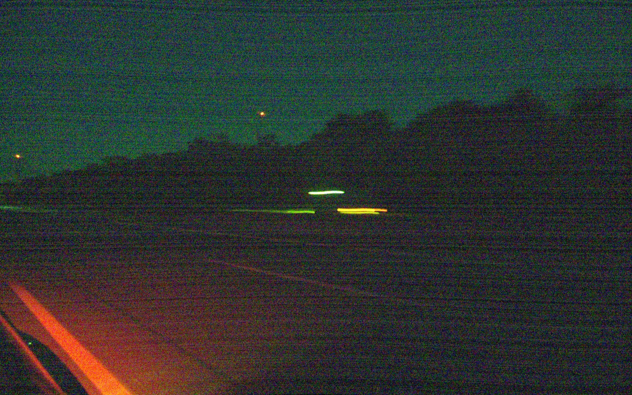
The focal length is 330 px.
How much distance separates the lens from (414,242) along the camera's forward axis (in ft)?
30.9

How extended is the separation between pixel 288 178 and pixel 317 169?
20185mm

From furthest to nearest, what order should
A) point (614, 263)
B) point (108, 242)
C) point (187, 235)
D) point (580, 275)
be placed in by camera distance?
point (187, 235)
point (108, 242)
point (614, 263)
point (580, 275)

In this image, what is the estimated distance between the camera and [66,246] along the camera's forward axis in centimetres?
1069

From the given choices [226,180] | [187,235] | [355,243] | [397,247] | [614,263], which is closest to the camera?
[614,263]

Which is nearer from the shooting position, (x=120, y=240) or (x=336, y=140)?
(x=120, y=240)

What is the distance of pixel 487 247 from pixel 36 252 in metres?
12.2

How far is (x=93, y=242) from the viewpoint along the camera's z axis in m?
11.3

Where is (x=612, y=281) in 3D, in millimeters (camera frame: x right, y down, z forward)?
(5048, 1385, 5504)

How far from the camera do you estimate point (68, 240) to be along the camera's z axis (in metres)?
12.1

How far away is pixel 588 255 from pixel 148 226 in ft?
60.2

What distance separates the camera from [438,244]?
9015mm

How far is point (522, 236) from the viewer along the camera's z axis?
7.82 meters

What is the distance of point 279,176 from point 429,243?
6479 cm

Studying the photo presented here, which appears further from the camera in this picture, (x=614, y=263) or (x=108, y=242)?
(x=108, y=242)

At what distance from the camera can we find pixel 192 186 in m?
76.7

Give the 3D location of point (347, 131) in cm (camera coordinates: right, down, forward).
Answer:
(864, -1502, 7829)

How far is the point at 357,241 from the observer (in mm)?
10485

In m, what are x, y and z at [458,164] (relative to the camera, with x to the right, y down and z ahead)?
(19.32, -4.08, 43.22)

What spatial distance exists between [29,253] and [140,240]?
3.11m

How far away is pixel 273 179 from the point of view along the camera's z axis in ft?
241

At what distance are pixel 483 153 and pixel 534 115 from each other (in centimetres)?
1490

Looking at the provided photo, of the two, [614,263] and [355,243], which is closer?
[614,263]
